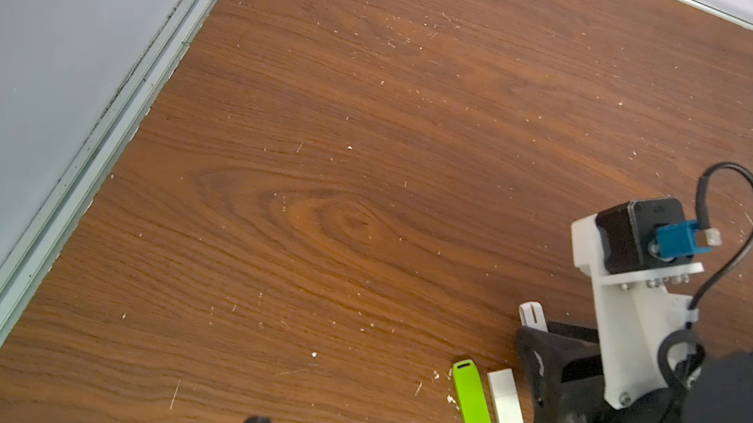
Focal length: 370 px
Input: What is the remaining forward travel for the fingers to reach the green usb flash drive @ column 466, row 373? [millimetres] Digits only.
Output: 125
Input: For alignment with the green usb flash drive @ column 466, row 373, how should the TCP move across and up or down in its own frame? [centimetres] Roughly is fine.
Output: right: 4 and down: 13
